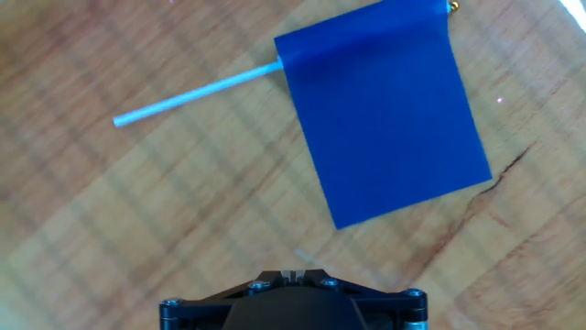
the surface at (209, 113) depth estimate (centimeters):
34.8
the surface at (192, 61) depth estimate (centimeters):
34.7
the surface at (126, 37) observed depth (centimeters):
34.6
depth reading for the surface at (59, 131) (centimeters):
34.7
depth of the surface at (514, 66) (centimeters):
35.0
